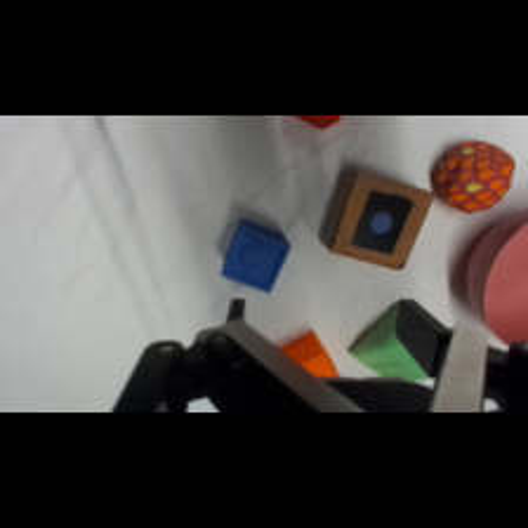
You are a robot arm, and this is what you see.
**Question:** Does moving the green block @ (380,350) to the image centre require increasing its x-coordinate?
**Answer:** No.

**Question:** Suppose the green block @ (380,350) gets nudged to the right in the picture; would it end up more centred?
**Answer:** No.

